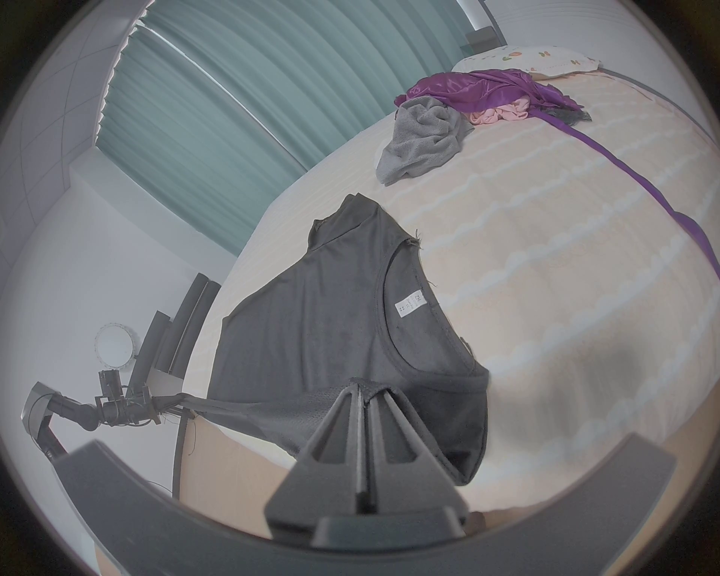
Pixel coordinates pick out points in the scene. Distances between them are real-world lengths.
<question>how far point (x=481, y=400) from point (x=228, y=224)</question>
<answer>2.65m.</answer>
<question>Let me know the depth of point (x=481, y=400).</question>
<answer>0.12m.</answer>
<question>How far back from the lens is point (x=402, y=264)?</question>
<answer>0.23m.</answer>
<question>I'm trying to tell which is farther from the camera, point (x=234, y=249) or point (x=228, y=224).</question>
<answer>Point (x=234, y=249).</answer>
